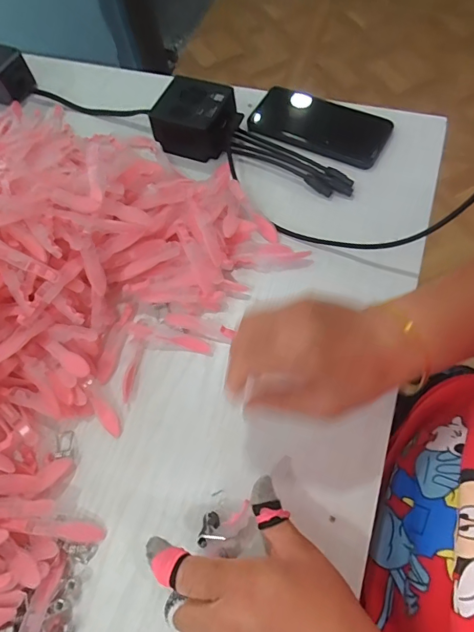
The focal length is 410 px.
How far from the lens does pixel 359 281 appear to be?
39.9 centimetres

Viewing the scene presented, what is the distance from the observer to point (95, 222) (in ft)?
1.166

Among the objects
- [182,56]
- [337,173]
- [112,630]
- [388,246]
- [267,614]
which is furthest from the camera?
[182,56]

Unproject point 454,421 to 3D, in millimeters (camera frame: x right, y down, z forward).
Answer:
(186, 90, 348)

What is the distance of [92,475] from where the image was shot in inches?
13.10

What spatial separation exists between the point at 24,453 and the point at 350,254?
0.344m

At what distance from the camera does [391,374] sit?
0.880 feet

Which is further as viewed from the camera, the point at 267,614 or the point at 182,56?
the point at 182,56

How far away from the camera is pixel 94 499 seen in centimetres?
32.5

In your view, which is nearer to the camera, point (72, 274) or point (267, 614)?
point (267, 614)

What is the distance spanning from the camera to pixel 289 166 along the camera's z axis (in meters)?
0.452

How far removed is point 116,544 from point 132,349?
15.7 centimetres

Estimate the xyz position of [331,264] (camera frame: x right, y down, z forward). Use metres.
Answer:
(0.094, -0.051, 0.404)

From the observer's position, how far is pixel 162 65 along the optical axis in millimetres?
1723

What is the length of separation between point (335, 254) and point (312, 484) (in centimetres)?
21.5

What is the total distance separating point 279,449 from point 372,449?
2.94 inches

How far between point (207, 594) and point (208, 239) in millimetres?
278

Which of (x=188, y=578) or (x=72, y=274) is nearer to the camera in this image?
(x=188, y=578)

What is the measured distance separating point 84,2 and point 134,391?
157.3 centimetres

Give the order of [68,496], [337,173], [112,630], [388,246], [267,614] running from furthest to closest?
1. [337,173]
2. [388,246]
3. [68,496]
4. [112,630]
5. [267,614]

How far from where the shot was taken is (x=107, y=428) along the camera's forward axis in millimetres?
346

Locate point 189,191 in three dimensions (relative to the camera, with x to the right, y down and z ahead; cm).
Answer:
(-4.6, -12.1, 39.7)

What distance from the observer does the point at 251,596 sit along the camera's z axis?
0.761ft
